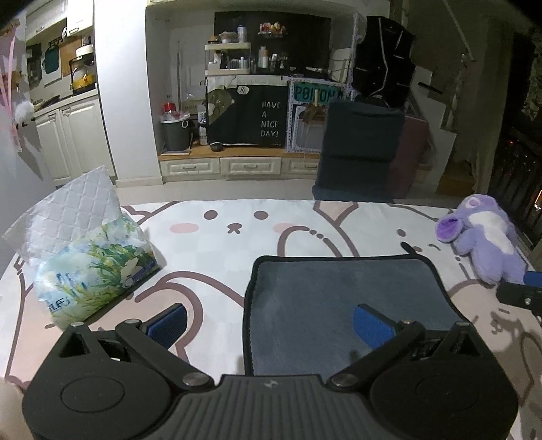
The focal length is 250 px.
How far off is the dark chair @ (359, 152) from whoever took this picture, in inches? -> 39.6
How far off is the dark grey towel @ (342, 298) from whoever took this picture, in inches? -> 11.9
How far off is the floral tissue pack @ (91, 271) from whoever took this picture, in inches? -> 9.4
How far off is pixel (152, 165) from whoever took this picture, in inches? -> 71.3
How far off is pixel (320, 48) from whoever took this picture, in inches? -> 62.5
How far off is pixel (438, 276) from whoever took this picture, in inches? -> 12.7
